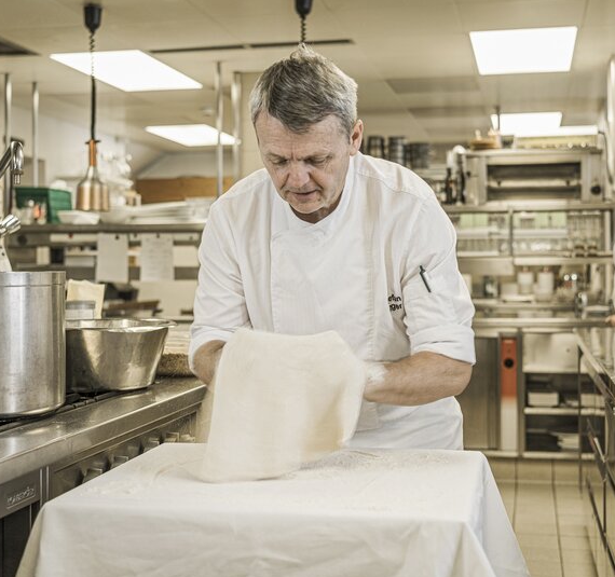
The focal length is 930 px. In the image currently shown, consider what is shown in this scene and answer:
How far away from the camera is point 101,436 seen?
205cm

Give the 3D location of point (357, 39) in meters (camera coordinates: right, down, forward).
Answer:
(0.30, -1.50, 5.60)

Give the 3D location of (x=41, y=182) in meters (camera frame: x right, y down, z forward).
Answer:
(-2.46, -0.98, 8.65)

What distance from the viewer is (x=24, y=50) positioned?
587cm

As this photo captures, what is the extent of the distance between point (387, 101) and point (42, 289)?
617 centimetres

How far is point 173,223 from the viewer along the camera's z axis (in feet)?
16.2

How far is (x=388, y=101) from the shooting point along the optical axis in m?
7.81

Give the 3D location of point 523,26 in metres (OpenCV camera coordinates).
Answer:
(1.21, -1.47, 5.23)

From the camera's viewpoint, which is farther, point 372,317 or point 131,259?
point 131,259

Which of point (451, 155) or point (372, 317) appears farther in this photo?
point (451, 155)

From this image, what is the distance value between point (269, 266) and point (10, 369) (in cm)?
58

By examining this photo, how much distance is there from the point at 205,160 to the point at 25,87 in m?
5.15

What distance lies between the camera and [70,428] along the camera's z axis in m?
1.99

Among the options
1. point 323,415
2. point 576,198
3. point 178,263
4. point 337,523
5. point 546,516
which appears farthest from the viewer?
point 178,263

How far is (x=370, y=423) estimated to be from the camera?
1.96 metres

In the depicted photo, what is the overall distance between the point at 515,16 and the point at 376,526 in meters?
4.24

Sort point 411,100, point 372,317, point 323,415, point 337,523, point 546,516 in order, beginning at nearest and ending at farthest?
point 337,523, point 323,415, point 372,317, point 546,516, point 411,100

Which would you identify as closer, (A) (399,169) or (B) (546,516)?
(A) (399,169)

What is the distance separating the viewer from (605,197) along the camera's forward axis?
6.44m

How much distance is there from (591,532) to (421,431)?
2.55 metres

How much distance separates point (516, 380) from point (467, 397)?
1.05 feet

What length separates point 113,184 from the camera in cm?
657

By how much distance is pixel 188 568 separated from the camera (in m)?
1.40
